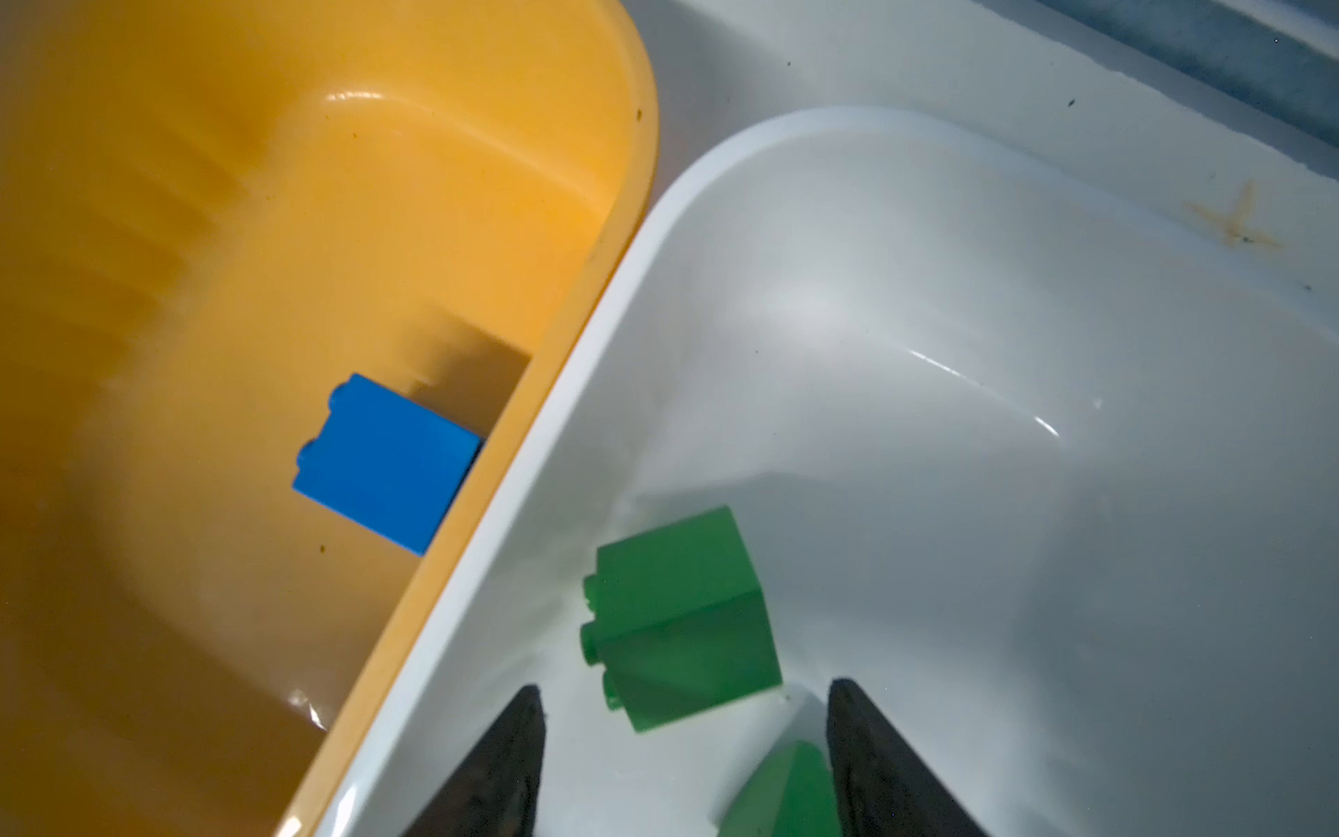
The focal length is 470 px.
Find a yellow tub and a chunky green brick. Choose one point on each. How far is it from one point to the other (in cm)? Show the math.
Yellow tub: at (304, 193), depth ≈ 16.2 cm
Chunky green brick: at (676, 635), depth ≈ 11.2 cm
Offset in the image plane ≈ 17.7 cm
Depth offset = 16.2 - 11.2 = 5.0 cm
Distance = sqrt(offset in the image plane^2 + depth offset^2) = sqrt(17.7^2 + 5.0^2) = 18.4 cm
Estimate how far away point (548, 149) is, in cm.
15.9
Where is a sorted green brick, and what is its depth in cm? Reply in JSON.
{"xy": [788, 797], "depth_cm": 12.7}
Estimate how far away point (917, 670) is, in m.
0.14
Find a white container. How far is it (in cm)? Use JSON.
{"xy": [1001, 408], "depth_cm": 14.7}
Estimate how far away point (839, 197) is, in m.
0.11
